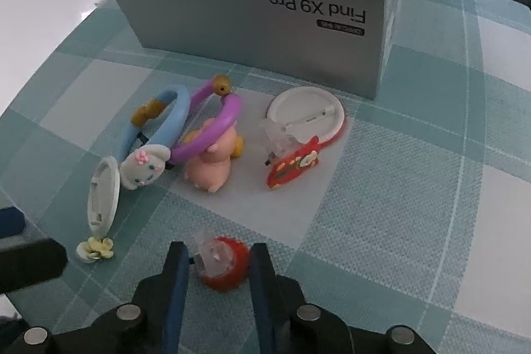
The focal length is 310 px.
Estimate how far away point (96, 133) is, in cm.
19.7
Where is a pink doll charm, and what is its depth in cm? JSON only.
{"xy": [206, 170], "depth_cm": 14.4}
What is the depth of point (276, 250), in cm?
12.8
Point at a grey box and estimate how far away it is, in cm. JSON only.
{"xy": [302, 1], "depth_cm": 12.5}
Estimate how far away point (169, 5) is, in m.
0.174
